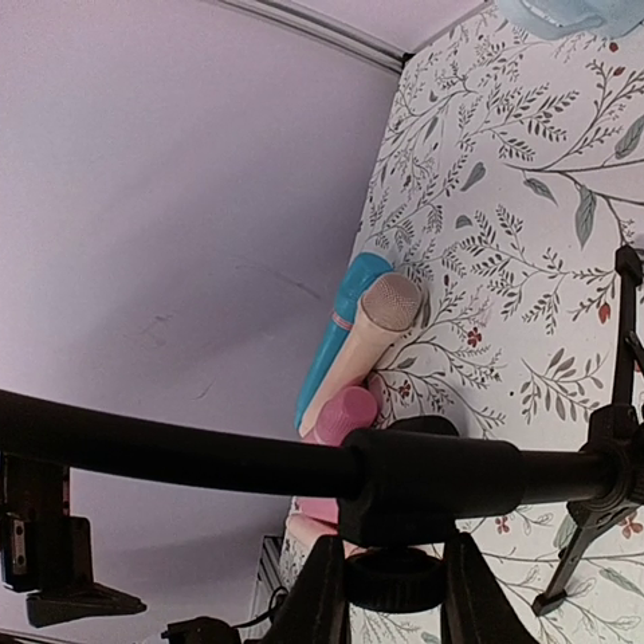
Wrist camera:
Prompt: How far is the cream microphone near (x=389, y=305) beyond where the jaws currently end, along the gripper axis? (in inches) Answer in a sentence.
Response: To be level with the cream microphone near (x=389, y=305), the gripper must still advance 10 inches.

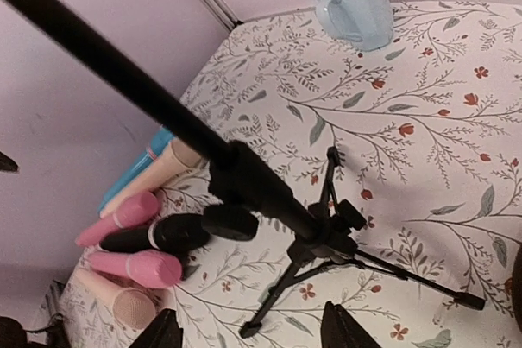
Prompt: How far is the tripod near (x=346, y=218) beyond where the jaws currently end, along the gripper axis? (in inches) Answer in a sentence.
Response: To be level with the tripod near (x=346, y=218), the gripper must still advance 3 inches.

